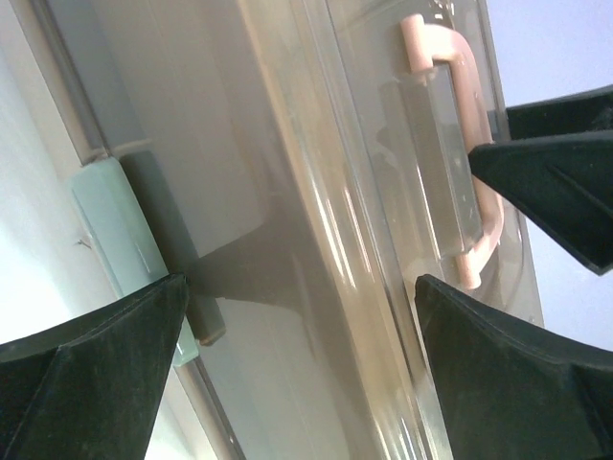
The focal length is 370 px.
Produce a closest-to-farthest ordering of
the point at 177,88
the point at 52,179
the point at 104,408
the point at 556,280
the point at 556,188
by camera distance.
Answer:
the point at 104,408 < the point at 177,88 < the point at 556,188 < the point at 52,179 < the point at 556,280

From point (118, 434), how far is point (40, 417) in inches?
1.30

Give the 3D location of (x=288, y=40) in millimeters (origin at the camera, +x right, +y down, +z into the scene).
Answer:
(-6, -54, 103)

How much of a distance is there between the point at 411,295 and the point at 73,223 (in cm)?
22.1

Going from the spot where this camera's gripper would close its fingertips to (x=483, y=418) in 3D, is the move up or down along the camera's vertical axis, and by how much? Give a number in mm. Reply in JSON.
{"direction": "down", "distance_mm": 28}

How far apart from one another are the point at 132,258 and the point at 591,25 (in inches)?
30.00

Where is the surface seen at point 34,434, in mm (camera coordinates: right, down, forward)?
(-51, 37, 68)

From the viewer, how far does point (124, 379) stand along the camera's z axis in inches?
3.92

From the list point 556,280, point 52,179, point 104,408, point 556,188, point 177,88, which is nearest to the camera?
point 104,408

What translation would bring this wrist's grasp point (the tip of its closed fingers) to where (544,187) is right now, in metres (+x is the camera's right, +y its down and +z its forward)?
(0.120, -0.043, 0.033)

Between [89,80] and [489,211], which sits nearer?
[89,80]

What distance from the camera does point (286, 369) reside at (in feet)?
0.443

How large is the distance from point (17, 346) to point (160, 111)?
0.081 m

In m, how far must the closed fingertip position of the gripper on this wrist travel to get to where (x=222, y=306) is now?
0.031

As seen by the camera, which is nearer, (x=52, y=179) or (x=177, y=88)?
(x=177, y=88)

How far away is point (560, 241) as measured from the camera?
0.190 m

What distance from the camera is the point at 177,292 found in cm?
13.9

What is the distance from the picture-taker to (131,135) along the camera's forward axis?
0.450 ft

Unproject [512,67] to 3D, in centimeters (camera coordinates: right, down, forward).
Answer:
(36.6, -30.3, 66.2)

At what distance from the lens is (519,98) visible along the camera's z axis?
668mm

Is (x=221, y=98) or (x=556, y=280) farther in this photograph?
(x=556, y=280)

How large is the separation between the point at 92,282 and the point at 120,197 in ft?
0.469

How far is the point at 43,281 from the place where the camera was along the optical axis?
0.230 m

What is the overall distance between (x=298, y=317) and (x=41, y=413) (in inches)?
2.78

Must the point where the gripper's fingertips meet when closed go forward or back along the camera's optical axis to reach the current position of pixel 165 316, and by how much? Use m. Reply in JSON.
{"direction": "back", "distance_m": 0.022}

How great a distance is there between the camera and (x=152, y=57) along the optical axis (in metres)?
0.117

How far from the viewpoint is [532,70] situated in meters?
0.647
